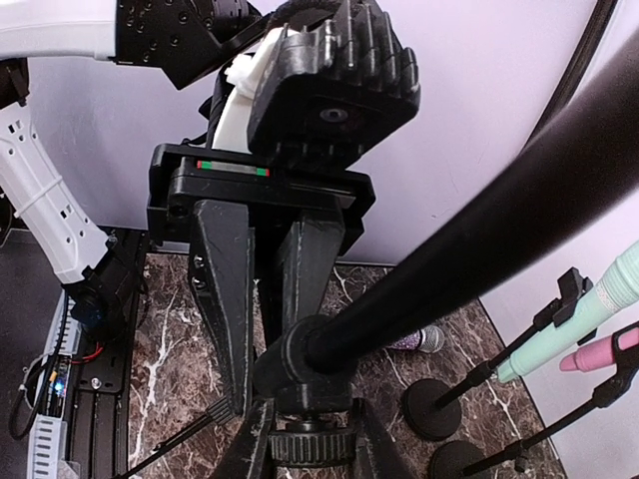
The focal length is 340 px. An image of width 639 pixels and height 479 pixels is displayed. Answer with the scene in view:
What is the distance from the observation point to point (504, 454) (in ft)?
1.064

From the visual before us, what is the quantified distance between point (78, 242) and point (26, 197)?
7.4cm

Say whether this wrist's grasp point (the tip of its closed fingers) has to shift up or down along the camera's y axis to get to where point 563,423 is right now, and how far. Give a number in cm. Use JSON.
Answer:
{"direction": "down", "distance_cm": 14.6}

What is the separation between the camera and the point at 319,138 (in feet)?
0.300

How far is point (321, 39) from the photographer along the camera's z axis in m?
0.062

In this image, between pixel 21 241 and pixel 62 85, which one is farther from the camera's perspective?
pixel 21 241

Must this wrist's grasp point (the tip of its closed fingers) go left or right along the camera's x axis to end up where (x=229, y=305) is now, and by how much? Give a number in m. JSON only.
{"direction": "left", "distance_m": 0.028}

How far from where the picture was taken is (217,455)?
0.349 metres

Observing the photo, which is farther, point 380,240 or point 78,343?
point 380,240

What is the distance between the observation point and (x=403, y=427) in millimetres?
446

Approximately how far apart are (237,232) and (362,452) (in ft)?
0.273

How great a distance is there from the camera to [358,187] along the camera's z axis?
0.155 m

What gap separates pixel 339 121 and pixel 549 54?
0.693 m

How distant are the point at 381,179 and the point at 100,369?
0.554 m

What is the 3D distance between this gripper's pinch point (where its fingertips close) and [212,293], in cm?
5.4

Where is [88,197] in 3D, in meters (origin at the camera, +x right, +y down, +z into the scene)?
(-0.390, -0.076, 0.512)

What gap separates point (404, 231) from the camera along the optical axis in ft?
2.378

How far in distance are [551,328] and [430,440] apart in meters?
0.276

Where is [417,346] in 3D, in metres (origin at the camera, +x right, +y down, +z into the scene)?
(0.184, 0.182, 0.547)

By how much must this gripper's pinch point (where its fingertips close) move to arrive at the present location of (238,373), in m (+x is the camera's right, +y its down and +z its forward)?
(-0.025, -0.007, 0.015)

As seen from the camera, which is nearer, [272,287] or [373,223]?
[272,287]

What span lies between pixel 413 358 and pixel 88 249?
0.517 m

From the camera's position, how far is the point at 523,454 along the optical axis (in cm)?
29.4

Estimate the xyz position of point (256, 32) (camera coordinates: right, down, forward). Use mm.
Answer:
(-29, -111, 159)

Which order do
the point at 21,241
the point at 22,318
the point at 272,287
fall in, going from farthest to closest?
the point at 21,241
the point at 22,318
the point at 272,287

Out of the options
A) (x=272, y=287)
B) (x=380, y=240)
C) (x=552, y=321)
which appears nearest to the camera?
(x=272, y=287)

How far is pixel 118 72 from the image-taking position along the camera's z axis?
0.393 meters
